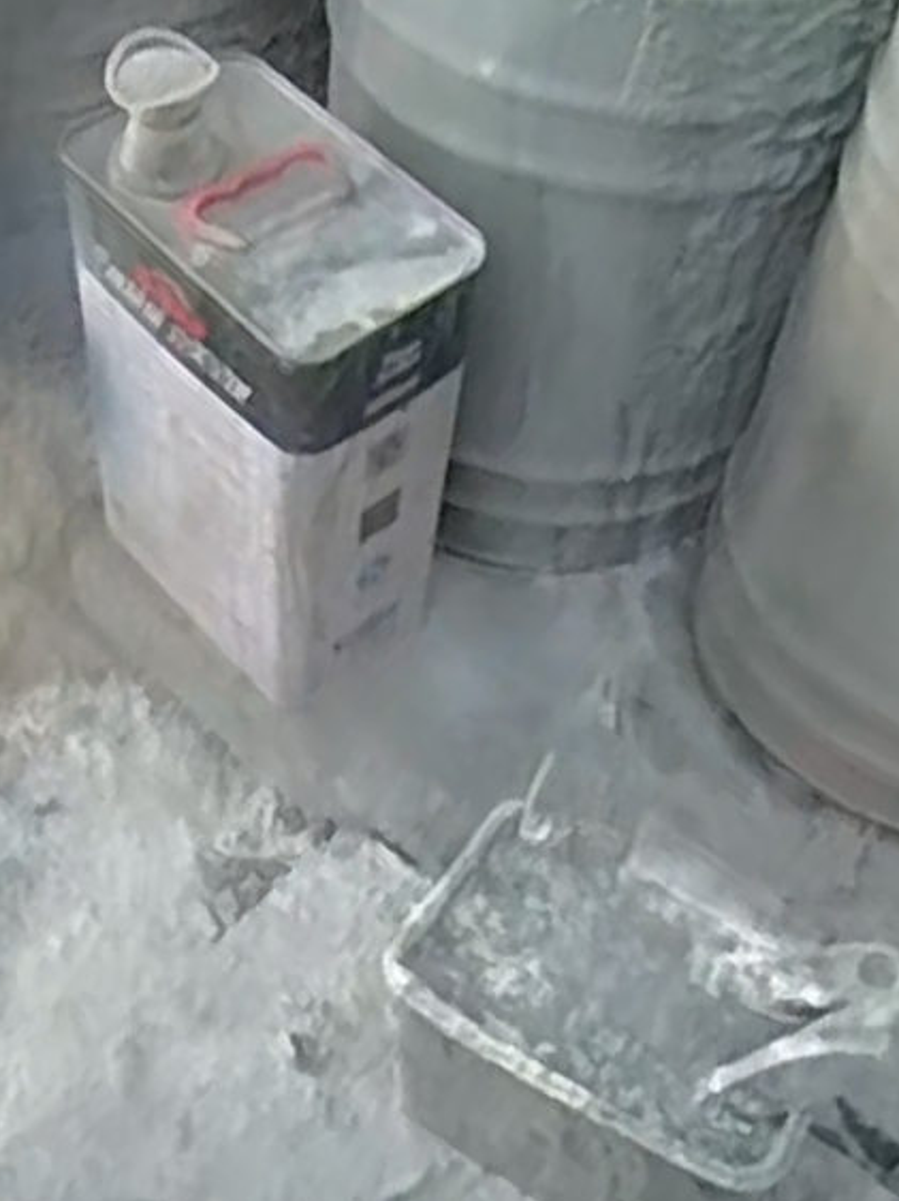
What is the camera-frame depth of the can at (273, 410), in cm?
71.1
